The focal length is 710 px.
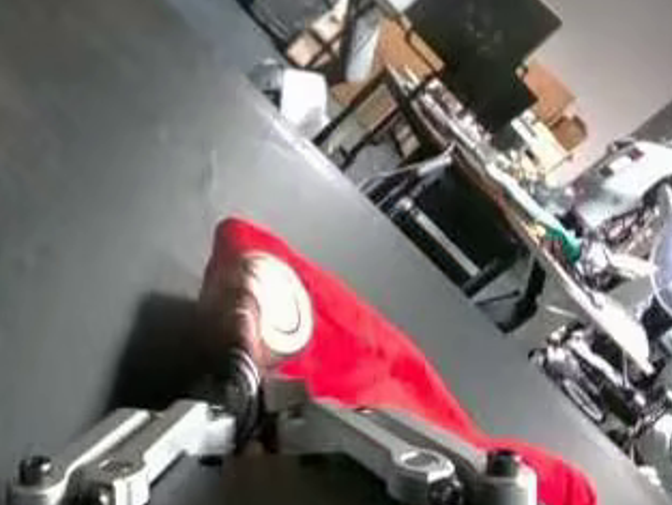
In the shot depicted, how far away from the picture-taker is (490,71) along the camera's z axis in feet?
7.322

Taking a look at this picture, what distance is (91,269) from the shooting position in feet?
0.801

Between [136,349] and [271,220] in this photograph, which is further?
[271,220]

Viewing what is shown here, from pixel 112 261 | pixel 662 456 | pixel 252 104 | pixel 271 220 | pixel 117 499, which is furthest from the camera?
pixel 662 456

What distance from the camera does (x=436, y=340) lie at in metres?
0.535

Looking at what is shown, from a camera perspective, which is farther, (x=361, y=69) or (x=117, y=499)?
(x=361, y=69)

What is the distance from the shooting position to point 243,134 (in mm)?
500

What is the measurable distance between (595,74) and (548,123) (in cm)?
57.3

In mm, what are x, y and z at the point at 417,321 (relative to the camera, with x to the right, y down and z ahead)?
(56, 49, 525)

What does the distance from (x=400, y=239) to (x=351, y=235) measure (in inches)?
4.81

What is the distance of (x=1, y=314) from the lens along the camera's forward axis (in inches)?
7.62

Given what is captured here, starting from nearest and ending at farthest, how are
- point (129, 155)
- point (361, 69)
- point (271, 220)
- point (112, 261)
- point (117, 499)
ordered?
point (117, 499) → point (112, 261) → point (129, 155) → point (271, 220) → point (361, 69)

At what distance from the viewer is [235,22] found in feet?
17.925

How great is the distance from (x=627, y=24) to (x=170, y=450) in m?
7.138

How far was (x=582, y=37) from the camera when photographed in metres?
6.610

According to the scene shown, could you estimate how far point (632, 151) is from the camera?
2949 millimetres

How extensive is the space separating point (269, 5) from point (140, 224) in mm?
6205

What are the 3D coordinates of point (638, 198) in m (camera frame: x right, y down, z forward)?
(1.149, -0.212, 2.937)

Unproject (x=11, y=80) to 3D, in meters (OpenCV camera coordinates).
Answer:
(-0.139, -0.074, 0.282)

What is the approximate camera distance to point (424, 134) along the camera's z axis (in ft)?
7.732

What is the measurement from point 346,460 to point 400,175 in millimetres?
2153

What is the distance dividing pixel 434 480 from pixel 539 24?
223.6 centimetres

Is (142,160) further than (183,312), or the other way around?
(142,160)
